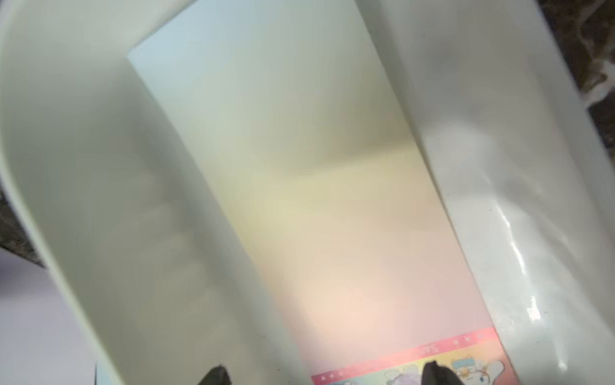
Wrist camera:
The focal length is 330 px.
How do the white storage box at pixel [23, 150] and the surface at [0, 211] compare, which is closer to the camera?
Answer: The white storage box at pixel [23, 150].
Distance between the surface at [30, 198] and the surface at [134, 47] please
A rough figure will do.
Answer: 7 centimetres.
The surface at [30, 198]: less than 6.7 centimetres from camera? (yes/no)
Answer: No.
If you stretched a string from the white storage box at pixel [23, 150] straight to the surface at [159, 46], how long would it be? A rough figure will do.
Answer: 7 centimetres.
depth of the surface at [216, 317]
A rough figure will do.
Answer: 16 centimetres.
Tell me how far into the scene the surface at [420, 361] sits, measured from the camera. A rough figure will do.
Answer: 16 centimetres.
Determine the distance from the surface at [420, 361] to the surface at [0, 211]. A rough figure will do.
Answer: 28 centimetres.
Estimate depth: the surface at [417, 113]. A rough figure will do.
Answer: 14 centimetres.
